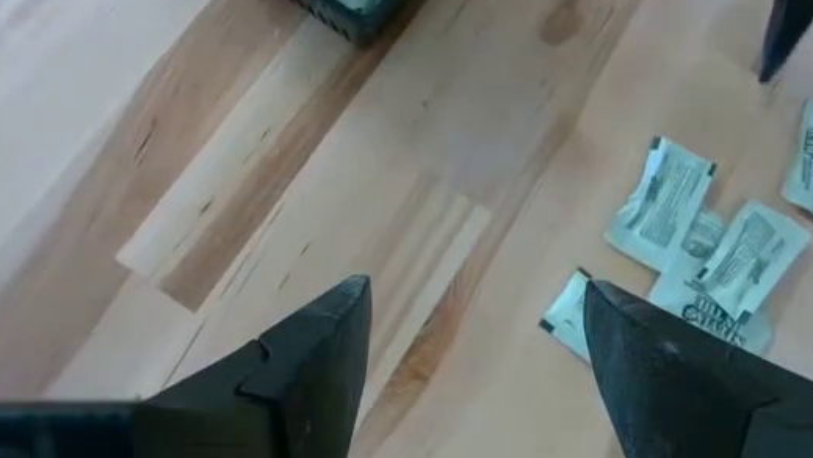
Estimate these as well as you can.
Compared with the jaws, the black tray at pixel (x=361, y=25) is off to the left.
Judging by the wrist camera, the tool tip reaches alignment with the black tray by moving up.
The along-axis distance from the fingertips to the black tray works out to 13 cm.
